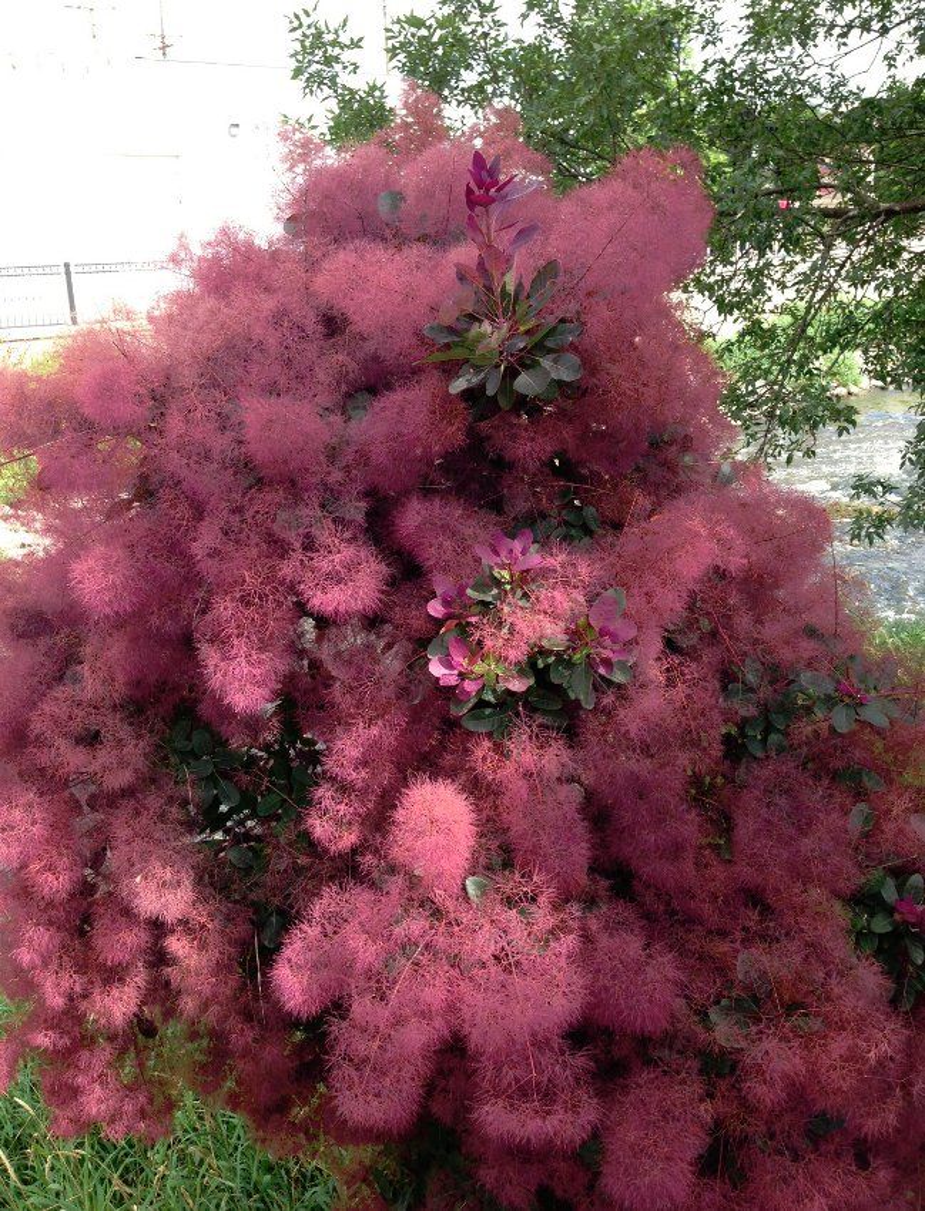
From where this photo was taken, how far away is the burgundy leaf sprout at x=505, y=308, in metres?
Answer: around 1.652m
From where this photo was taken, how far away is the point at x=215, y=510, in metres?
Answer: around 1.711m
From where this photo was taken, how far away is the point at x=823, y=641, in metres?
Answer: around 1.798m
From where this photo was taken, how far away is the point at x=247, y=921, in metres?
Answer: around 1.788m
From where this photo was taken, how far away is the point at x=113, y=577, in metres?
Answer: around 1.671m
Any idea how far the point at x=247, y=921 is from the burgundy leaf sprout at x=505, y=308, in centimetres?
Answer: around 82.3cm
